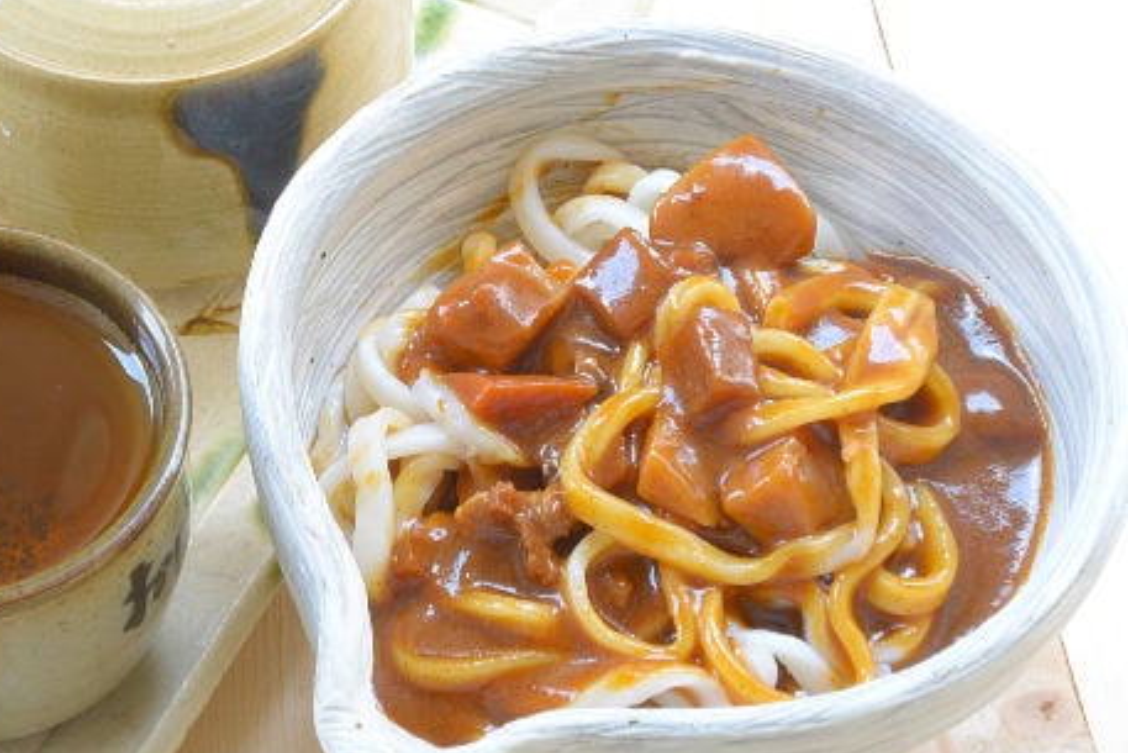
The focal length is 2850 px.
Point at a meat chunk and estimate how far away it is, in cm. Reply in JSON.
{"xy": [739, 208], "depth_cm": 54.4}
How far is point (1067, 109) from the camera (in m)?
0.661
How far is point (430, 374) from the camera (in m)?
0.535
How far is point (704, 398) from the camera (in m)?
0.510
